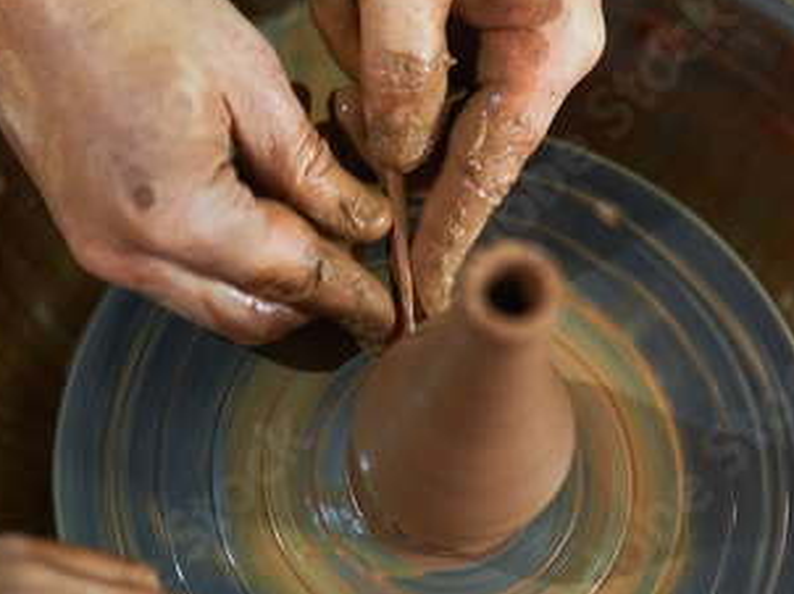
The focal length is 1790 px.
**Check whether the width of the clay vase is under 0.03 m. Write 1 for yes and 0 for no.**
0

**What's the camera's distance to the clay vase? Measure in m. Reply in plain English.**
It's roughly 0.568 m from the lens.

